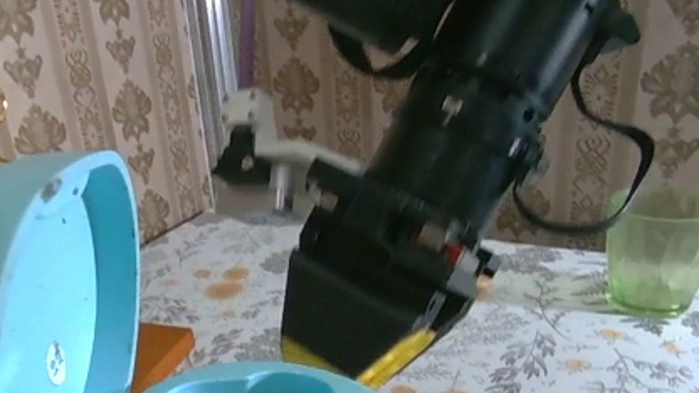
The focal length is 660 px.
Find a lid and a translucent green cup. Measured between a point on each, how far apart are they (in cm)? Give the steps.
Lid: pixel (15, 331), depth ≈ 7.4 cm
Translucent green cup: pixel (661, 246), depth ≈ 51.0 cm
Gap across the image ≈ 34.9 cm
Depth gap = 51.0 − 7.4 = 43.6 cm
Distance = √(gap across the image² + depth gap²) = √(34.9² + 43.6²) = 55.8 cm
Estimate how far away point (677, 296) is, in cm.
53.2
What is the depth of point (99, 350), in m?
0.099
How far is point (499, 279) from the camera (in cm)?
63.5
